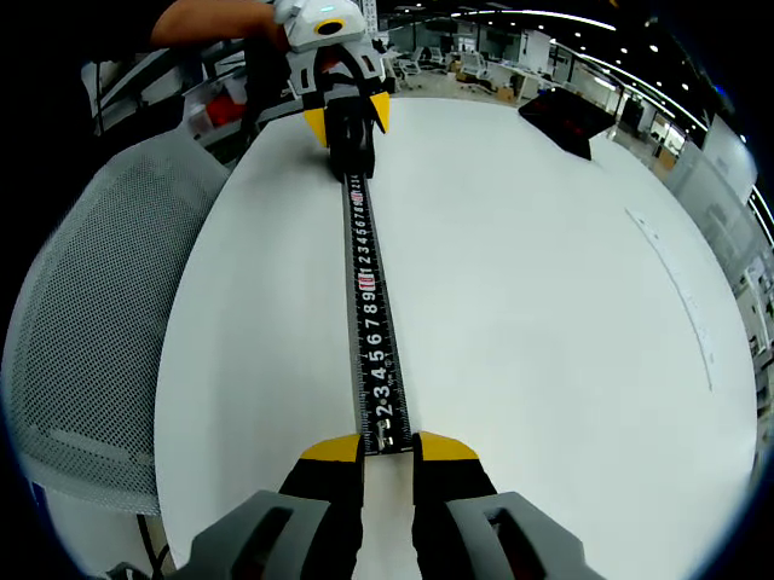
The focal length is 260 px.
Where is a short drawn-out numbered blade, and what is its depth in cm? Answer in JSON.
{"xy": [385, 428], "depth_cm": 11.9}
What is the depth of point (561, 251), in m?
0.185
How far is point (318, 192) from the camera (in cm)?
23.5
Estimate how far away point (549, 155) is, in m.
0.281
